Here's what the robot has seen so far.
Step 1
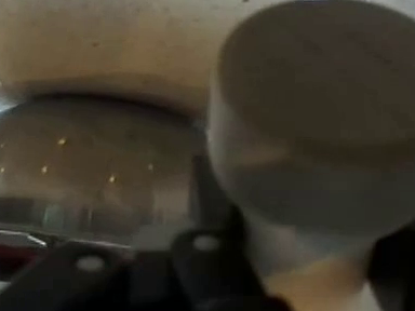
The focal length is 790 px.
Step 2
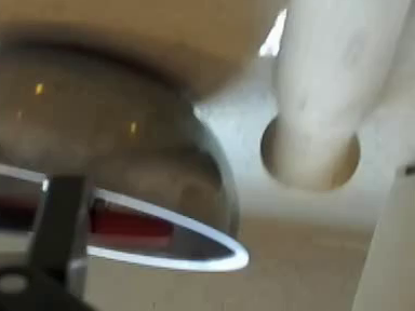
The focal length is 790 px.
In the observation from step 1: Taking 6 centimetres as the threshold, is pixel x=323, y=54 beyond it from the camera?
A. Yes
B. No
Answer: A
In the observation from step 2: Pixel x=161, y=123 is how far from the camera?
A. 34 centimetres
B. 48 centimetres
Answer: A
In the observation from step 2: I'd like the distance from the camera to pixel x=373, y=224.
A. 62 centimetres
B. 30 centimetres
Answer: A
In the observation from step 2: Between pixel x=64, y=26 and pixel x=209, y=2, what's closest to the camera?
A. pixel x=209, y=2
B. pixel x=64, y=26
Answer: A
